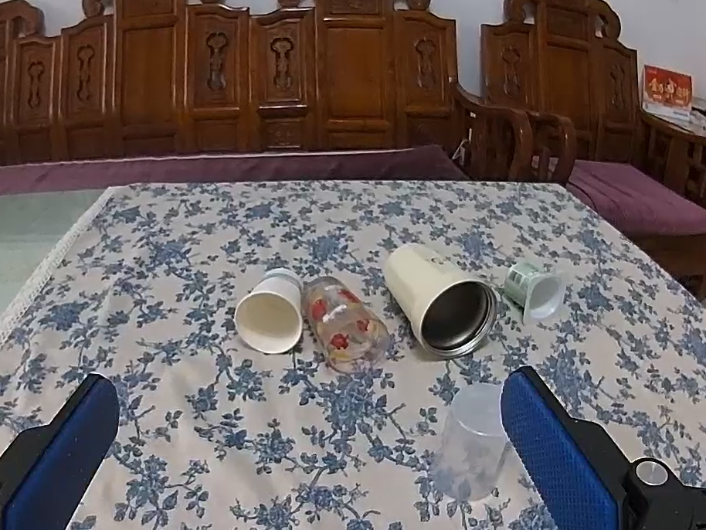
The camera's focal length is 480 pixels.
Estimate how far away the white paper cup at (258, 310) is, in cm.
49.5
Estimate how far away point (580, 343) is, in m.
0.482
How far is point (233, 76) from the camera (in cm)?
150.3
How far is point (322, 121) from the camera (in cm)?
153.2
